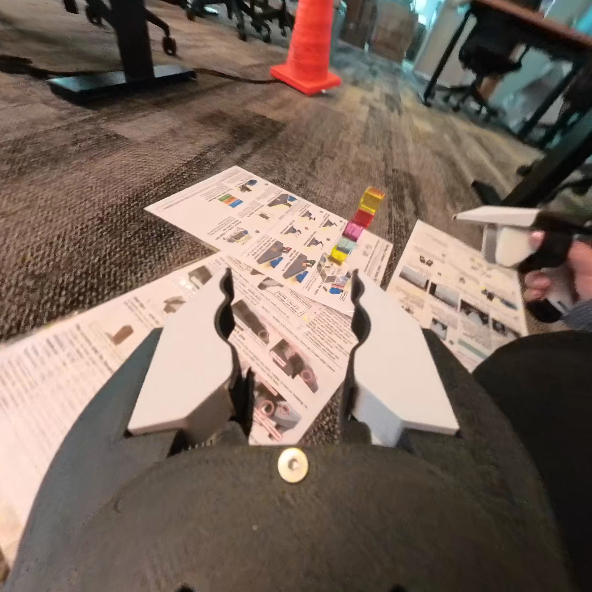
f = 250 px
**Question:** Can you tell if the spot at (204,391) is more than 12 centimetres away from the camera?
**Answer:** No

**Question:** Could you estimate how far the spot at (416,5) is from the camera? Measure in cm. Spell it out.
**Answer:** Four hundred forty-five centimetres

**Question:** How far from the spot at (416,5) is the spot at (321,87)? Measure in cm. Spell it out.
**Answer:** Five hundred fifty-two centimetres

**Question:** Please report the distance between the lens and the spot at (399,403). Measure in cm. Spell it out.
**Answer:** Seven centimetres

